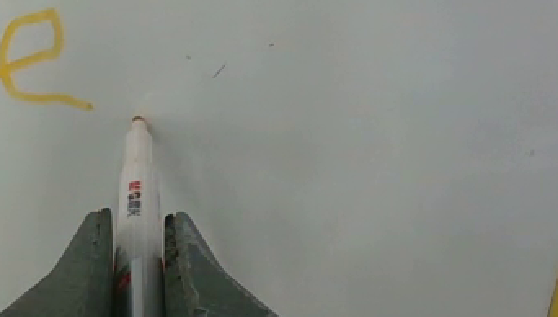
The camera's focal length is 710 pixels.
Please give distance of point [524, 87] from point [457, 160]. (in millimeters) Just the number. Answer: 27
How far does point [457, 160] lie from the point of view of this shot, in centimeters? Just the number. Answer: 22.0
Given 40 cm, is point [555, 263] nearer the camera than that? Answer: Yep
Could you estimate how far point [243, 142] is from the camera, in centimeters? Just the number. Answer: 21.4
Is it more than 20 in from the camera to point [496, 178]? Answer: Nope
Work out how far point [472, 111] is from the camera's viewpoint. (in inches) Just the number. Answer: 8.5
